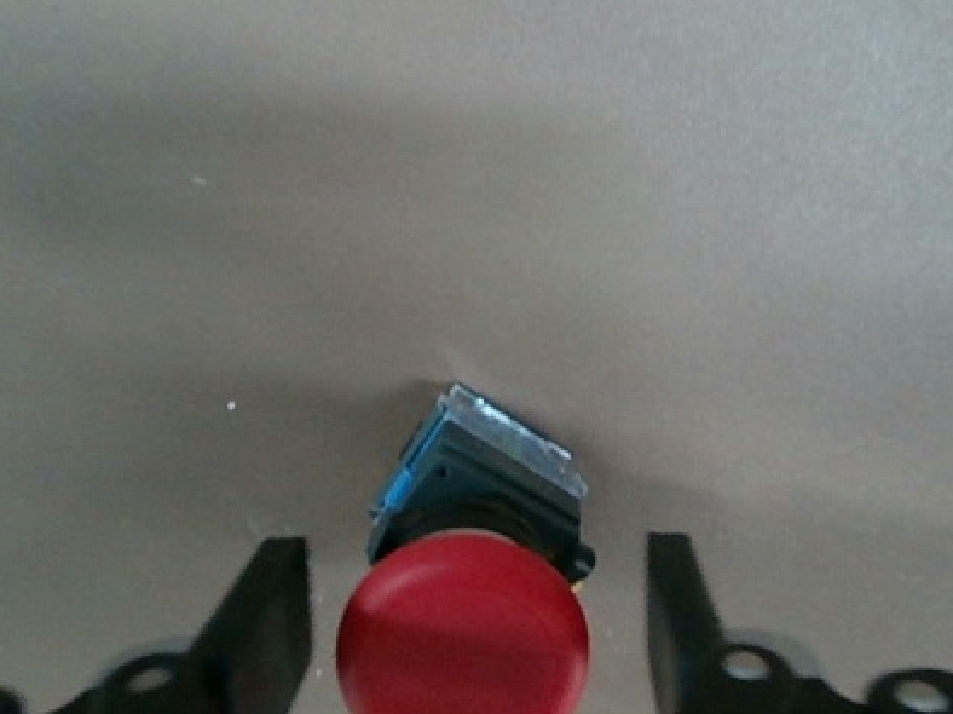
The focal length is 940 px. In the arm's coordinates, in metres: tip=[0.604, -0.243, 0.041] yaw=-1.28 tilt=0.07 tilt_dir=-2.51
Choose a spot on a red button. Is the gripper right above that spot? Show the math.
Red button: at (465, 652)
Spot straight below the gripper: (478, 582)
Gap right in the image ≈ -0.001 m
Gap up in the image ≈ 0.003 m
Image right, in the arm's axes = (cos(yaw), sin(yaw)) = (cos(-1.28), sin(-1.28)) = (0.287, -0.958)
Image up, in the arm's axes = (-sin(yaw), cos(yaw)) = (0.958, 0.287)
Move = gap right × image right + gap up × image up = -0.001 × (0.287, -0.958) + 0.003 × (0.958, 0.287) = (0.003, 0.002) m
Target = tip + move = (0.604, -0.243) + (0.003, 0.002) = (0.607, -0.241) m
Distance to move = √(0.003² + 0.002²) = 0.004 m
Lined up (within 0.02 m)? 0.004 < 0.02, so yes
